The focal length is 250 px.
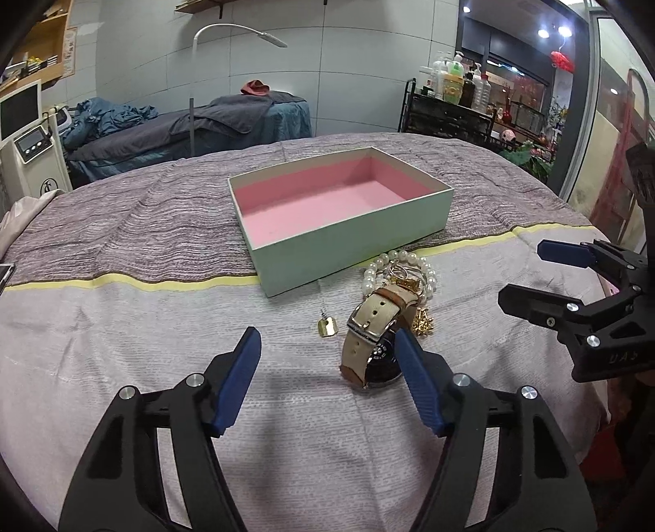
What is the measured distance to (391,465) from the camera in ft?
0.314

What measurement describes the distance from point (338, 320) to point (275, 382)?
64 mm

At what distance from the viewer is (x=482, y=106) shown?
712 millimetres

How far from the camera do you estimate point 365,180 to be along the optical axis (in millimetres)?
339

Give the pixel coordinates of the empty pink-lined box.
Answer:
[340, 213]

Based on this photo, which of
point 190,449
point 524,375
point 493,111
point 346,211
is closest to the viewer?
point 190,449

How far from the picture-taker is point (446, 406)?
0.211ft

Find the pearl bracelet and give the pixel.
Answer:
(403, 268)

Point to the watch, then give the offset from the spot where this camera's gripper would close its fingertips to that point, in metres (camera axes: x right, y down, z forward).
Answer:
(375, 327), offset (0.022, -0.006, -0.020)

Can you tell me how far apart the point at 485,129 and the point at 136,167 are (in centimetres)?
153.3

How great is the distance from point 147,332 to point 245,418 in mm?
103

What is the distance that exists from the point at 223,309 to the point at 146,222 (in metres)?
0.200

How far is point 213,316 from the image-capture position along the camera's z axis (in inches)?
6.84

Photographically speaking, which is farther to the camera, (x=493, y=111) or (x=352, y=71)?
(x=352, y=71)

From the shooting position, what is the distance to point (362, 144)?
1.512ft

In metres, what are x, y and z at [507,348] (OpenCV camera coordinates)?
(0.127, 0.059, 0.136)

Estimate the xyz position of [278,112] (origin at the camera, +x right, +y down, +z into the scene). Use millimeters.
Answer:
(-184, -583, 828)

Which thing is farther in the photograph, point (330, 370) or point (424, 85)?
point (424, 85)

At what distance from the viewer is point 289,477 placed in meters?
0.095

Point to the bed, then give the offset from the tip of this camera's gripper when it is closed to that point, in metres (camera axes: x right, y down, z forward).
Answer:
(122,327), offset (-0.164, 0.017, 0.018)

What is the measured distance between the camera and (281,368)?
144mm
